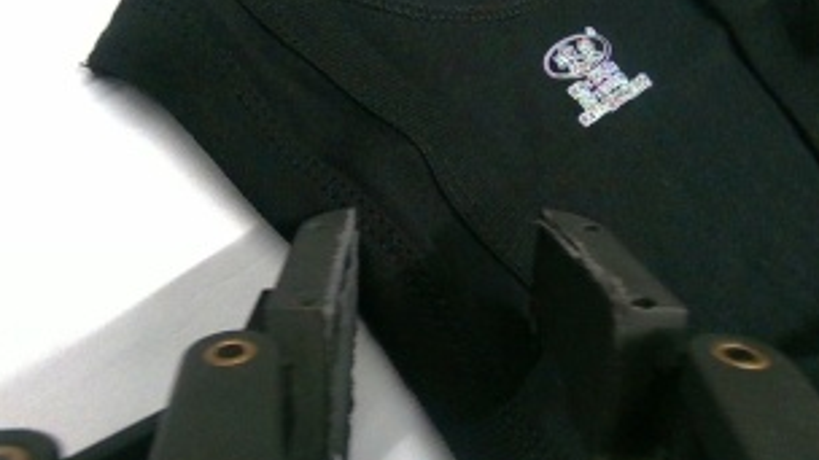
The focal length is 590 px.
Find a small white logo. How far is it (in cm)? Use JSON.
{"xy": [596, 68], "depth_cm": 15.3}
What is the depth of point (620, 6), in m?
0.165
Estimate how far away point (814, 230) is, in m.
0.154
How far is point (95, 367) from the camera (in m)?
0.095
